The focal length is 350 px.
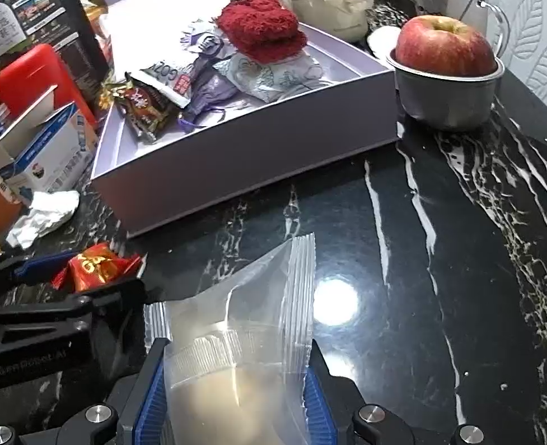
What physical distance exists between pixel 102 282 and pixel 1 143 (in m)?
0.198

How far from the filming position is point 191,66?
30.6 centimetres

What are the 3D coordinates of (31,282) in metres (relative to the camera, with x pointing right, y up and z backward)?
(-0.161, -0.037, -0.186)

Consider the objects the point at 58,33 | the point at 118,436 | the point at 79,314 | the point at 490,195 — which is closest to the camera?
the point at 118,436

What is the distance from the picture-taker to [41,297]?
0.724 ft

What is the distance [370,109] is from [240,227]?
12.1 centimetres

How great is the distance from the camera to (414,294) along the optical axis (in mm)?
161

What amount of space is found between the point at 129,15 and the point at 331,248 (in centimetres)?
45.1

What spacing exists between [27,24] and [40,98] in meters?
0.198

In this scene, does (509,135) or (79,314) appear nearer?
(79,314)

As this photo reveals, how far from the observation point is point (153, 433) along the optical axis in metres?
0.074

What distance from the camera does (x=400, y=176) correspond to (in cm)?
22.1

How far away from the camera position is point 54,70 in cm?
32.9

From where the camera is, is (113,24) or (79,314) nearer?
(79,314)

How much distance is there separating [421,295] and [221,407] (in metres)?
0.113

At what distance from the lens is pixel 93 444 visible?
5.7 cm

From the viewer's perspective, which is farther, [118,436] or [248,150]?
[248,150]

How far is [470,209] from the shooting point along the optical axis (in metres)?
0.188

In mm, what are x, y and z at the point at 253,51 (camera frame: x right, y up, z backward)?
(-14, 149, -274)

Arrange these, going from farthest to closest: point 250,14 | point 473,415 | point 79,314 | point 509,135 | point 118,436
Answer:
point 250,14, point 509,135, point 79,314, point 473,415, point 118,436

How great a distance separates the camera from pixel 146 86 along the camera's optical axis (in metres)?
0.307

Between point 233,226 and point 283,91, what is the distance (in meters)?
0.145

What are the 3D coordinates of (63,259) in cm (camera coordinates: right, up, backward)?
(-14.5, -2.4, -20.7)
